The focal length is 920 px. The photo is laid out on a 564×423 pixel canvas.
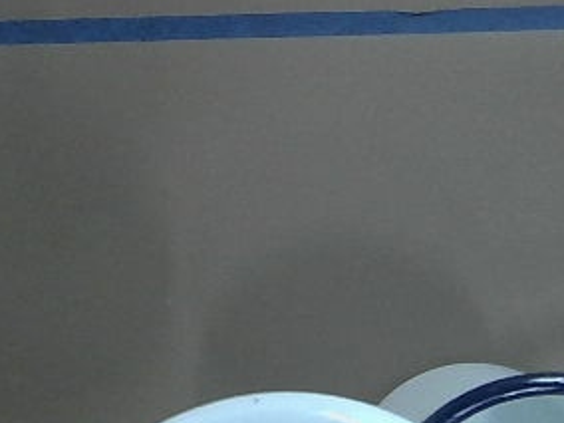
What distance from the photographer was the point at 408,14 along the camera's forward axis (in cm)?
36.7

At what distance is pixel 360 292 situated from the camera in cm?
36.0

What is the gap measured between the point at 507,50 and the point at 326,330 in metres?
0.131

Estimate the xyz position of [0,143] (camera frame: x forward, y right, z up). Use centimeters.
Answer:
(35.7, -11.1, 2.7)

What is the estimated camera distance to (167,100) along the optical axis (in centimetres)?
36.1

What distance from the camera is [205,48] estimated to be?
1.190ft

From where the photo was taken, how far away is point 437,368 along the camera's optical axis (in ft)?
1.174

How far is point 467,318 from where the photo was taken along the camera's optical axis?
36.1 centimetres

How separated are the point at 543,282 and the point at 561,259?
0.038 feet

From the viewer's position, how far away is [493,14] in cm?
36.8

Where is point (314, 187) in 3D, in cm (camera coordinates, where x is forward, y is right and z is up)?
(36.1, 1.3, 0.9)

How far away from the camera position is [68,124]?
35.9 centimetres

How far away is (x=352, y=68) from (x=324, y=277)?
8.3cm

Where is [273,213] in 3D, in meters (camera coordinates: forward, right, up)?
(0.360, -0.004, -0.001)

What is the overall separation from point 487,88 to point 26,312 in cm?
20.0

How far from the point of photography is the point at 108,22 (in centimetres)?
36.1

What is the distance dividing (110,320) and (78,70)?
9.9 cm

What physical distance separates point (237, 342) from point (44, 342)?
0.244 ft
